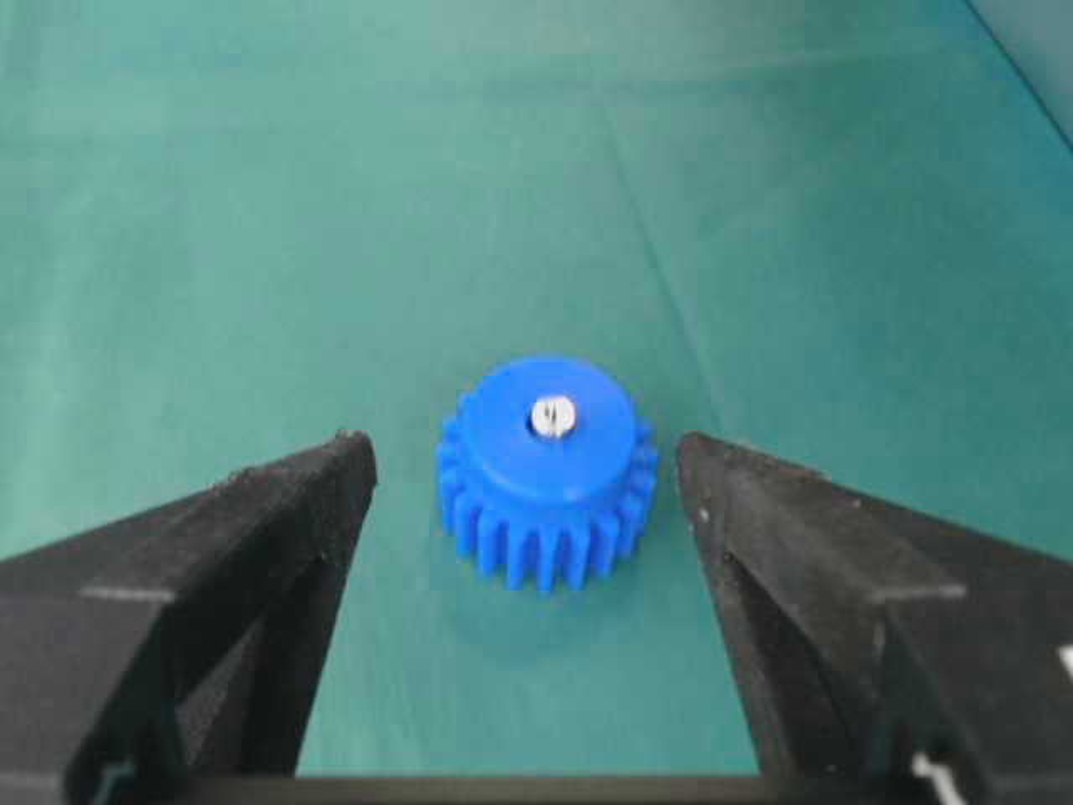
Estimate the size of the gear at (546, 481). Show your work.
Physical span ≈ 6.8 cm
Edge pixels: (546, 358), (546, 591)
Span in the image = 591 - 358 = 233 px
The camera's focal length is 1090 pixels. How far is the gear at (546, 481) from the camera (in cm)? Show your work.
Distance = focal length × physical span / span in the image = 1090 × 6.8 / 233 = 31.8 cm
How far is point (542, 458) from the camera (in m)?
0.296
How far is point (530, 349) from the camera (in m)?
0.374
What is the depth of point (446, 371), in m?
0.366
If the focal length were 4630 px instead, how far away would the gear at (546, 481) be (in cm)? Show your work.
Distance = focal length × physical span / span in the image = 4630 × 6.8 / 233 = 135.1 cm
